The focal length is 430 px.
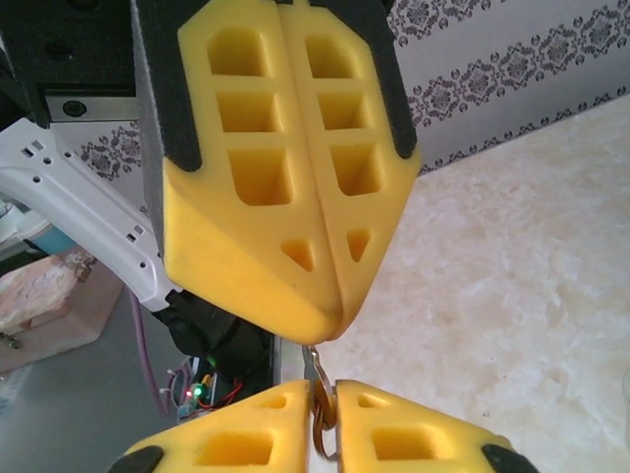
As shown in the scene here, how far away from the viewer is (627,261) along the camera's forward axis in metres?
0.40

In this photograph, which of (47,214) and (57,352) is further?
(57,352)

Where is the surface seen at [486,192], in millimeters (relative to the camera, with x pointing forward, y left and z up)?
(562, -228, 59)

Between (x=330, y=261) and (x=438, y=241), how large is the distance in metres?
0.48

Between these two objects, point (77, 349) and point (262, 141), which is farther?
point (77, 349)

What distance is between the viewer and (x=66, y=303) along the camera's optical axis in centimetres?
65.1

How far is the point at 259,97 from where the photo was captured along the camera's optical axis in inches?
3.04

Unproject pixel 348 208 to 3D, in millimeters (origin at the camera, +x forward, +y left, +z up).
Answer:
(79, -6, 5)

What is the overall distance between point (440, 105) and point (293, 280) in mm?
661

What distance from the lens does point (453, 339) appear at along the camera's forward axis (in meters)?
0.42

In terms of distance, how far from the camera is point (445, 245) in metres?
0.52

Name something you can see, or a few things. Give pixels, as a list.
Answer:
- key (317, 379)

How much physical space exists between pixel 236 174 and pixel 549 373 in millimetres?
377

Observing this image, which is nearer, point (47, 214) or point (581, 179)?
point (47, 214)

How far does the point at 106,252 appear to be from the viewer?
38.3 cm

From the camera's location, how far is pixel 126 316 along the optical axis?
0.70 metres

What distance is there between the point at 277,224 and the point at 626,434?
0.35 metres

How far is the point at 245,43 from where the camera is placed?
81 millimetres
